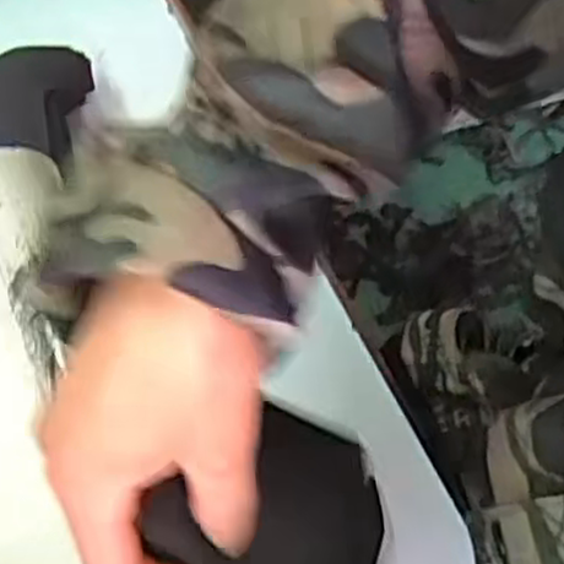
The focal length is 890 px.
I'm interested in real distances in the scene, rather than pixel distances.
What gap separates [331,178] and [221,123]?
39 mm

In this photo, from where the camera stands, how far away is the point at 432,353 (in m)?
0.592

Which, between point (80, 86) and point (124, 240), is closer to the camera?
point (124, 240)

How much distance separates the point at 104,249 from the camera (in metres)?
0.261

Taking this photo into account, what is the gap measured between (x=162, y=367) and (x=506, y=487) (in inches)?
7.94

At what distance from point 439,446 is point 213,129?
1.074 ft

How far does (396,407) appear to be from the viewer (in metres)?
0.532

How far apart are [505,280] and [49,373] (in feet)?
3.901

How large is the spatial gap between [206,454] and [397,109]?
5.00 inches

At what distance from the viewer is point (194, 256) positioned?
258mm

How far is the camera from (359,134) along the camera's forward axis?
299mm

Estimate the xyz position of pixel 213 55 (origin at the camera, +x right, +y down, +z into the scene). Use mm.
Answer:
(-22, -69, 278)

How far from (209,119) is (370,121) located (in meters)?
0.058

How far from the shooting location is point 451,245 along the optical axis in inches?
56.75

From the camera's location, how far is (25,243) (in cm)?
40.6

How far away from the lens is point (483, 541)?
42.8 centimetres

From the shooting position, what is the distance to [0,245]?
40.4cm

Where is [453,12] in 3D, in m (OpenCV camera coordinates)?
(0.051, -0.083, 0.298)

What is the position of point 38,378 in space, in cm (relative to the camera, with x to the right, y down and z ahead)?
(-10.7, 4.2, 38.0)
